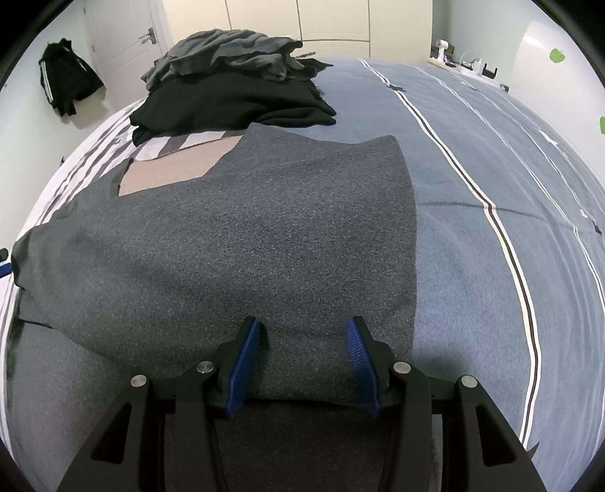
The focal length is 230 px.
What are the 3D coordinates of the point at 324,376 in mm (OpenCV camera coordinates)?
(10, 52, 100)

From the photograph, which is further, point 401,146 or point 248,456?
point 401,146

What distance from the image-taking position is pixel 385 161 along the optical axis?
16.2 cm

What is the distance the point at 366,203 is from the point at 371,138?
0.15 meters

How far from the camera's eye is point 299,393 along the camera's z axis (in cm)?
9.7

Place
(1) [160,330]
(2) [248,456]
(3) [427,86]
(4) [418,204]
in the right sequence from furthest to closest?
(3) [427,86], (4) [418,204], (1) [160,330], (2) [248,456]

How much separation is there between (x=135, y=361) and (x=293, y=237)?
0.391 ft

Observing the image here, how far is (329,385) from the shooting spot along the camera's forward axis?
0.10 m

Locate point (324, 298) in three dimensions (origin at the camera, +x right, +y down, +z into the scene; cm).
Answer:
(1.1, 1.7, 11.7)

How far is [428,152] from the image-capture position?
21.4 centimetres

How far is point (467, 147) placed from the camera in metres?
0.22

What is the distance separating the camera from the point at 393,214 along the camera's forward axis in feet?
0.44

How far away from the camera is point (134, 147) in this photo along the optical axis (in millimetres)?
316

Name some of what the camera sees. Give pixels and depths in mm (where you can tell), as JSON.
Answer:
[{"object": "black jacket", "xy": [66, 83]}, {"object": "grey knitted garment", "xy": [246, 235], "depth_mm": 133}]

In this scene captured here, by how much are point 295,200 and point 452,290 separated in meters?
0.12

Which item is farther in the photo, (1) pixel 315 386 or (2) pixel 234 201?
(2) pixel 234 201

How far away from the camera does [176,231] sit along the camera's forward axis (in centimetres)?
13.7

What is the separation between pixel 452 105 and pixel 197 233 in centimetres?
48.8
